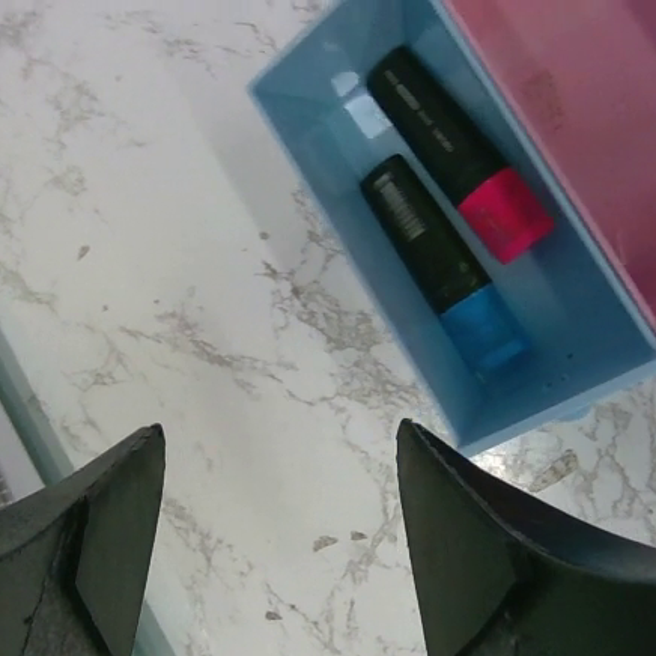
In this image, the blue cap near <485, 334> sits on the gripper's right.
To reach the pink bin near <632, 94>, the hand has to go right.
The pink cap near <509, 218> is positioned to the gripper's right.
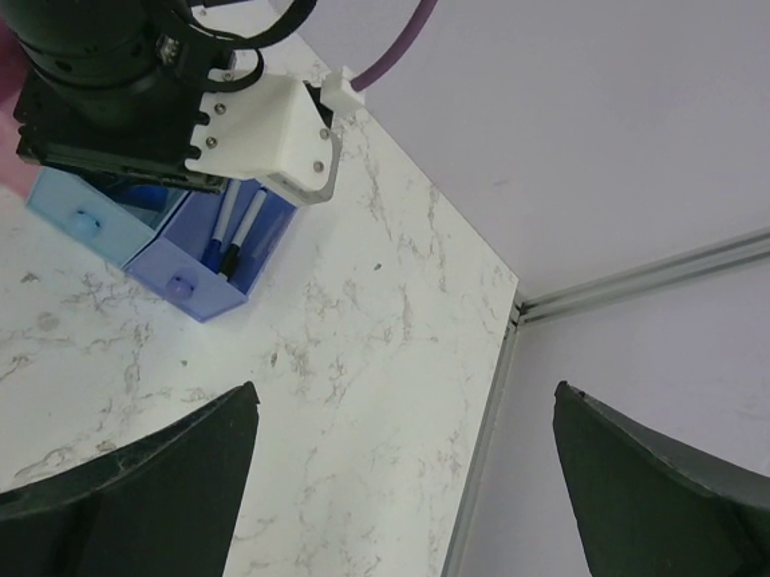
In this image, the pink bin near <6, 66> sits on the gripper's left.
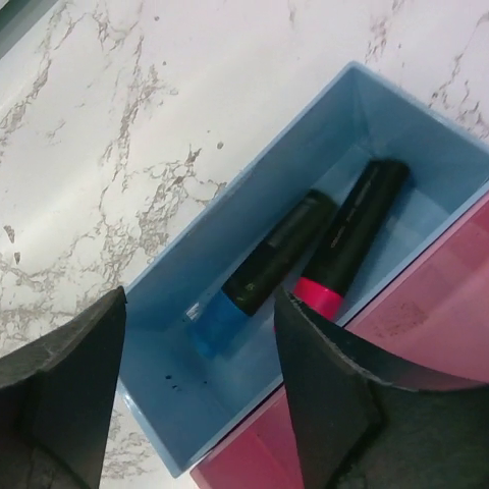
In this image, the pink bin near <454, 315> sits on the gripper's right.
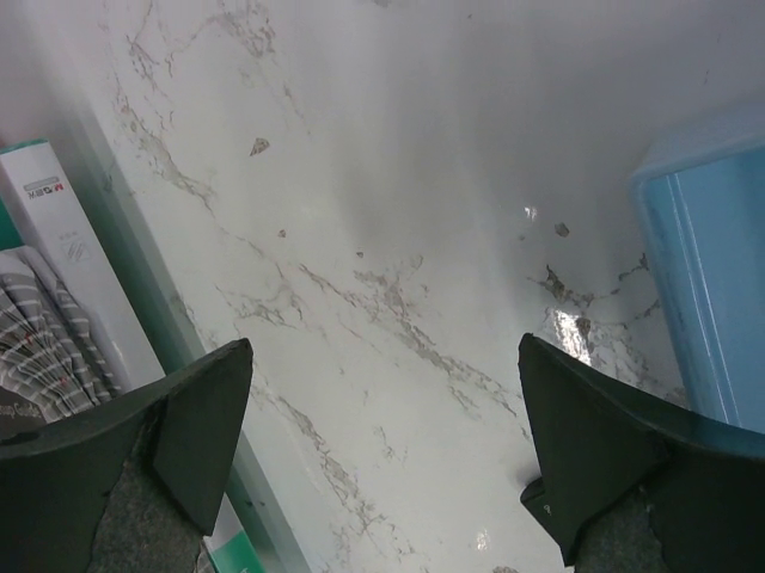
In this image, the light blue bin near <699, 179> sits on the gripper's right.
